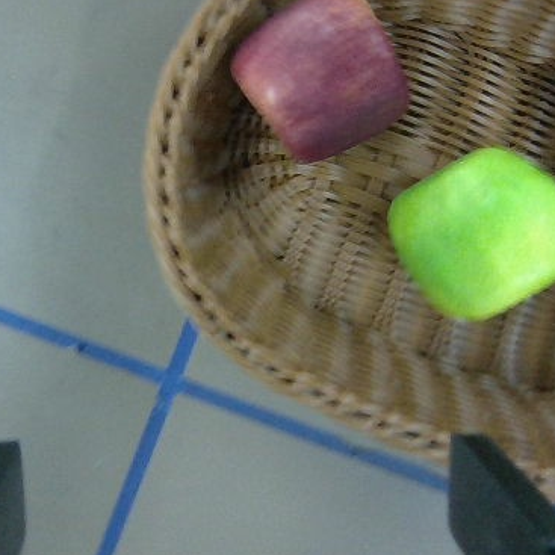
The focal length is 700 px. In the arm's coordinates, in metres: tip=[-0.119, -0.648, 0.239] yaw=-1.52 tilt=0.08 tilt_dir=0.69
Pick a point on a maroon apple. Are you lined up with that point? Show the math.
Maroon apple: pixel (319, 71)
Going straight down, the gripper lands at: (225, 306)
Error right in the image ≈ 0.043 m
Error up in the image ≈ 0.105 m
Image right, in the arm's axes = (cos(yaw), sin(yaw)) = (cos(-1.52), sin(-1.52)) = (0.051, -0.999)
Image up, in the arm's axes = (-sin(yaw), cos(yaw)) = (0.999, 0.051)
Move = error right × image right + error up × image up = 0.043 × (0.051, -0.999) + 0.105 × (0.999, 0.051) = (0.107, -0.038) m
Target = tip + move = (-0.119, -0.648) + (0.107, -0.038) = (-0.012, -0.686) m
Length of the move = √(0.107² + (-0.038)²) = 0.114 m
Lined up (within 0.02 m)? 0.114 ≥ 0.02, so no
